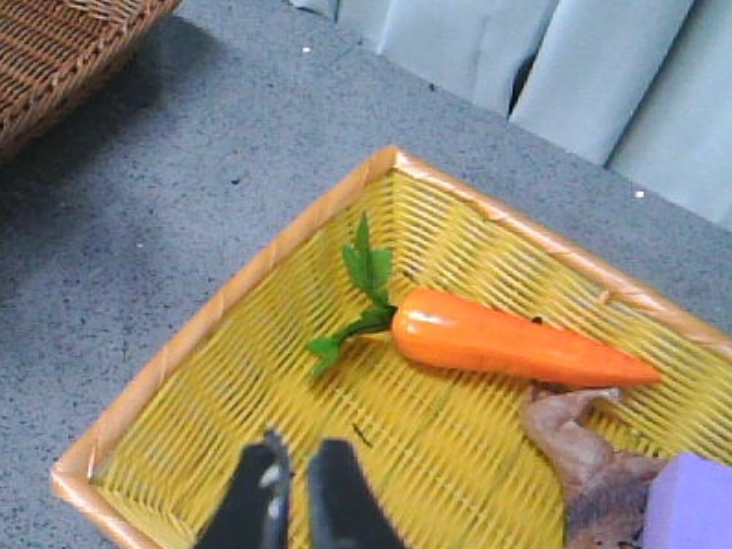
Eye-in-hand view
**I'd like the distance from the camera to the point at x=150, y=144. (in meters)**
approximately 0.600 m

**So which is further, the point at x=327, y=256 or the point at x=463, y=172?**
the point at x=463, y=172

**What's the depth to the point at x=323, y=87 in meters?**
approximately 0.674 m

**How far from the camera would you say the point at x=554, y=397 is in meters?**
approximately 0.487 m

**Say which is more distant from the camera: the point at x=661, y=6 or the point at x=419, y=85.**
the point at x=419, y=85

